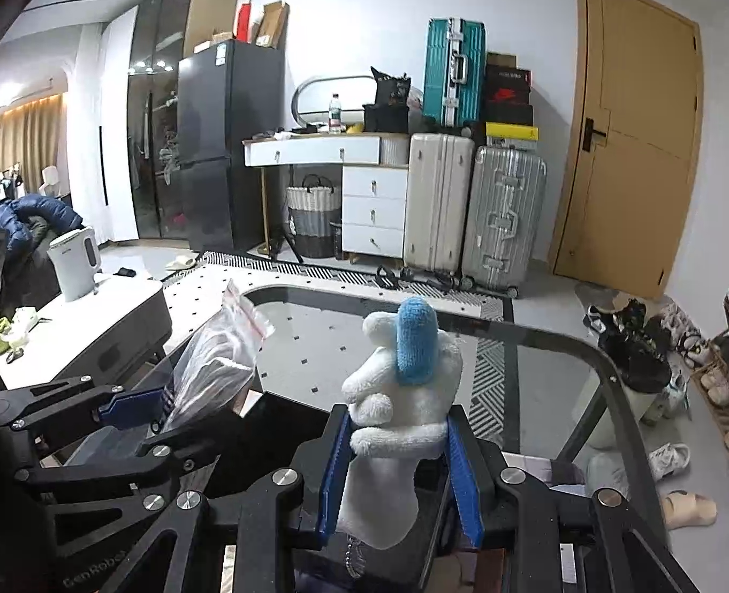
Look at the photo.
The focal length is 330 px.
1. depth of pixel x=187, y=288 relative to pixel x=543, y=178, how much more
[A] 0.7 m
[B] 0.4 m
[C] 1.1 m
B
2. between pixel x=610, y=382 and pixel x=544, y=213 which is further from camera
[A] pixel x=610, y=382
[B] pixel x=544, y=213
B
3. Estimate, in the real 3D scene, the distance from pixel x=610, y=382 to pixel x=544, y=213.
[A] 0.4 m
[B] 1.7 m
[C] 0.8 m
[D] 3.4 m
B
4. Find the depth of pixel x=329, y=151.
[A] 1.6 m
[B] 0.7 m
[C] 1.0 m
A
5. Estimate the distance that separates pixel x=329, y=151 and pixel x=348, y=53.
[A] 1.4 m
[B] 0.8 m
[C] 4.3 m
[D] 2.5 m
B
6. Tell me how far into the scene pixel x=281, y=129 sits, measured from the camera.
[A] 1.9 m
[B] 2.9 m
A
